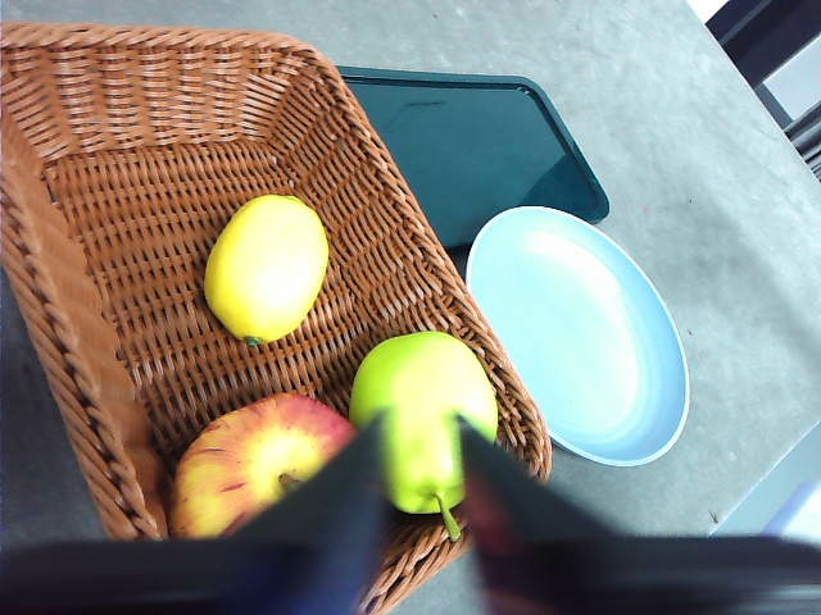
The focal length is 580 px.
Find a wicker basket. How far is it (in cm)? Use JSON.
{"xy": [78, 386], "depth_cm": 20.6}
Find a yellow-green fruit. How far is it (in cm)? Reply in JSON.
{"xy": [423, 386], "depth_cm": 25.4}
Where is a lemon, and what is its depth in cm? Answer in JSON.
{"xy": [264, 267], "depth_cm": 26.6}
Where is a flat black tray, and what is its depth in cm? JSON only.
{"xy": [476, 141], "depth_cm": 48.3}
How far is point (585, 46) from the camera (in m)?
0.669
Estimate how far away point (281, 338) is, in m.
0.310
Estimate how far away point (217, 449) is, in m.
0.212
